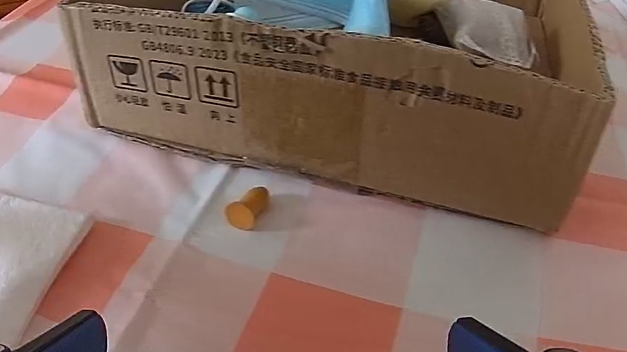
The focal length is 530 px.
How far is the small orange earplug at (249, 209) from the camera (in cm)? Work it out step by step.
True span ≈ 2.2 cm
Opposite edges: (229, 224), (270, 196)
Span in pixels = √((270 - 229)² + (224 - 196)²) = 50 px
Depth = focal length · true span / span in pixels = 530 · 2.2 / 50 = 23.3 cm
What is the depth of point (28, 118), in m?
0.302
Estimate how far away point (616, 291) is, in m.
0.197
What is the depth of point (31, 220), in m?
0.234
